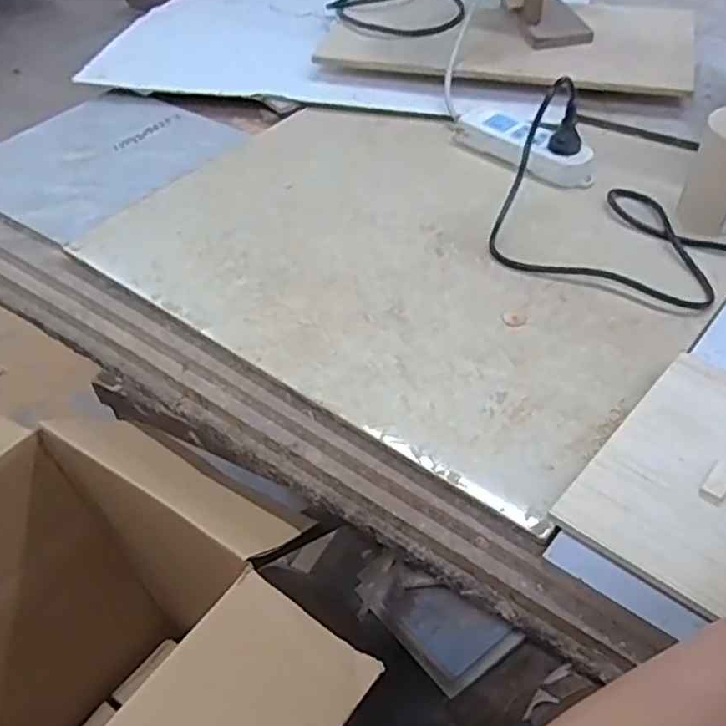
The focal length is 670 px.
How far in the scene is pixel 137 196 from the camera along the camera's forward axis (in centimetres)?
85.0

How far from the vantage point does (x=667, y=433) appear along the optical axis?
0.50 m

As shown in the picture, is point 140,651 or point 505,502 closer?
point 505,502

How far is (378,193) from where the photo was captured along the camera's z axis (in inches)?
31.54

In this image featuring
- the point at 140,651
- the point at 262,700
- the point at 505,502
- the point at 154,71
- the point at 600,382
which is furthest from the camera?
the point at 154,71

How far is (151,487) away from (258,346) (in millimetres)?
164

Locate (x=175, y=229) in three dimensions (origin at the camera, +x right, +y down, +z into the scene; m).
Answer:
(-0.202, -0.137, 0.772)

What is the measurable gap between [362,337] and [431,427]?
0.12 metres

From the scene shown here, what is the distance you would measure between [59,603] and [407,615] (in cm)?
55.8

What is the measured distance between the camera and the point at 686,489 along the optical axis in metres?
0.47

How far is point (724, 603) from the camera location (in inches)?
15.91

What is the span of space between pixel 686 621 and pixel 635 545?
0.06 m

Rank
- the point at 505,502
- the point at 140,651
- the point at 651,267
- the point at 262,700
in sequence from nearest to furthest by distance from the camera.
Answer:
1. the point at 262,700
2. the point at 505,502
3. the point at 651,267
4. the point at 140,651

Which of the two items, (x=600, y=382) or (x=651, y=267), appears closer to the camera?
(x=600, y=382)

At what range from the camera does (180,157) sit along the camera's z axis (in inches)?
35.70

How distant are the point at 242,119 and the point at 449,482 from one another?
2.116ft

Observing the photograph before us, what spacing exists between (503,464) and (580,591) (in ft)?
0.38

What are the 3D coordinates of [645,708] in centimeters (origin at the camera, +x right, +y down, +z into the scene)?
(13.9, 16.9, 29.8)

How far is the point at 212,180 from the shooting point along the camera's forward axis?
32.59 inches

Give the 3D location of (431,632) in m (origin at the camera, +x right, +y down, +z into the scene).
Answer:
(0.113, 0.439, 1.020)

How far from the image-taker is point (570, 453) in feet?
1.74

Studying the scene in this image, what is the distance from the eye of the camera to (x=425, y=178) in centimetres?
82.0

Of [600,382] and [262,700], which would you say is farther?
[600,382]
